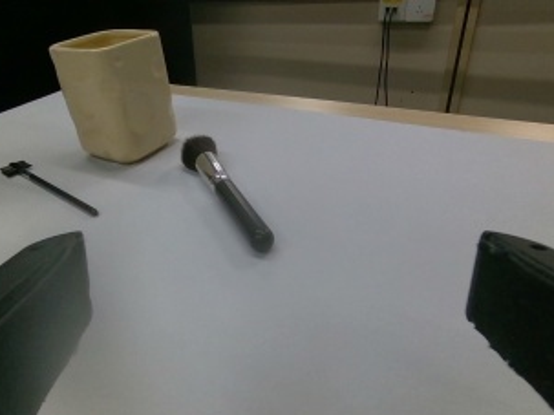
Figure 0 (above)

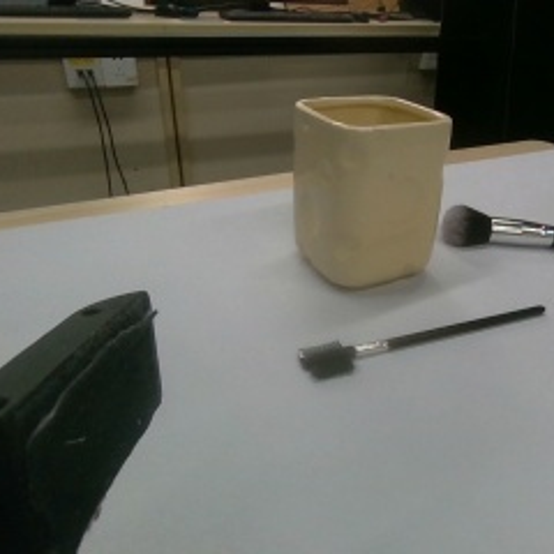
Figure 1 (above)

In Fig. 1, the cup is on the right.
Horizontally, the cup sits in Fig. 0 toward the left.
